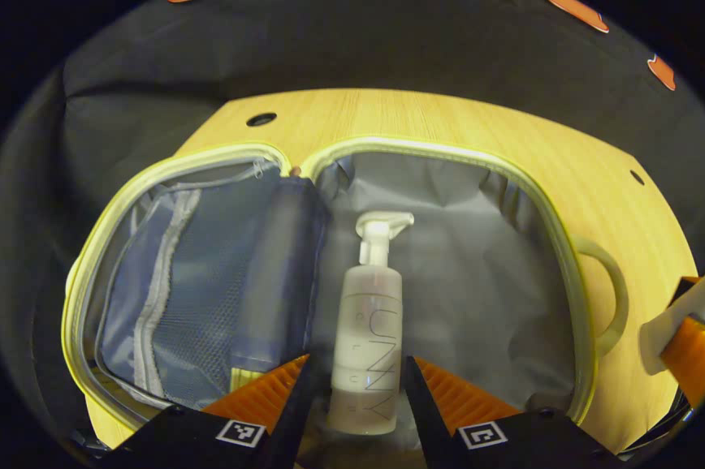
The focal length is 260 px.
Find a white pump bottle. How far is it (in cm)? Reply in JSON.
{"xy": [367, 347], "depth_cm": 14.1}
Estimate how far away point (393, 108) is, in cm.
39.9
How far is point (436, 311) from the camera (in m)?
0.20
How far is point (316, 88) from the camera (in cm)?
43.5
